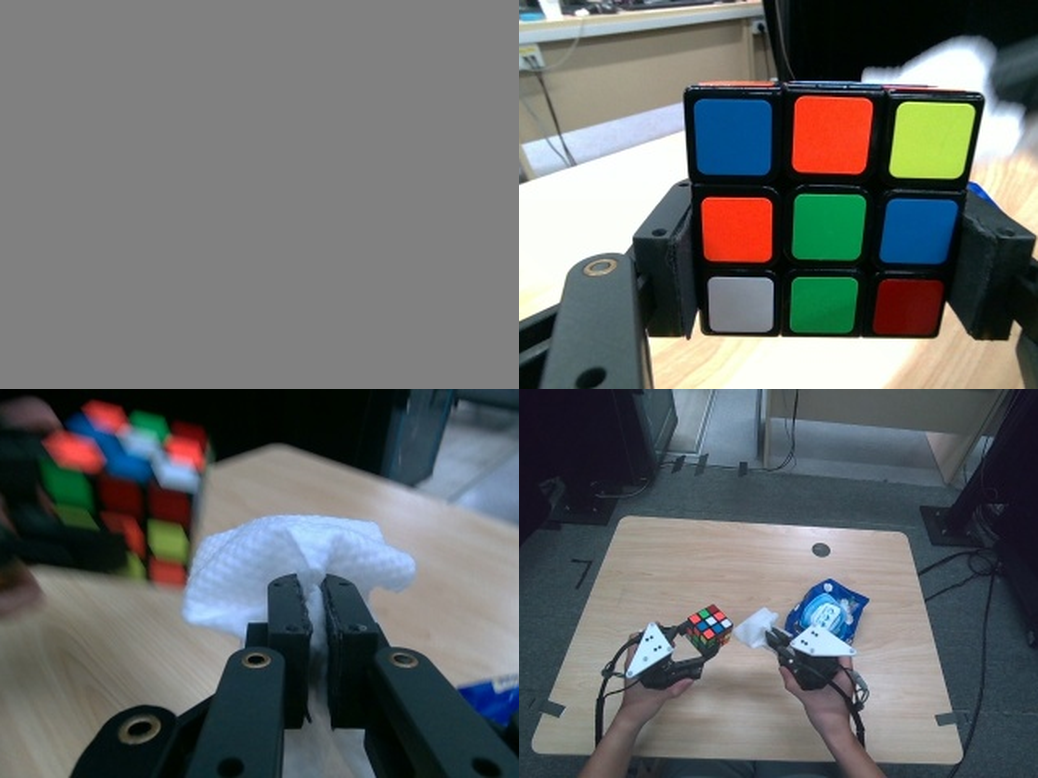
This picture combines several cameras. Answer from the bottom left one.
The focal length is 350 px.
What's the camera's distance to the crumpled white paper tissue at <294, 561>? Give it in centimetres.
11.0 cm
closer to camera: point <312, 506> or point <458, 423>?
point <312, 506>
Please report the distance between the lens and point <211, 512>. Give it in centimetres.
46.3 cm
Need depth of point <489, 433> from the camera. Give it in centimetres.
271.6 cm
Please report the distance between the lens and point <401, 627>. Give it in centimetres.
29.9 cm
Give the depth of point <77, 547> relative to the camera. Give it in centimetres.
14.5 cm
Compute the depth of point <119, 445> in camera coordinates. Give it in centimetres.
14.9 cm
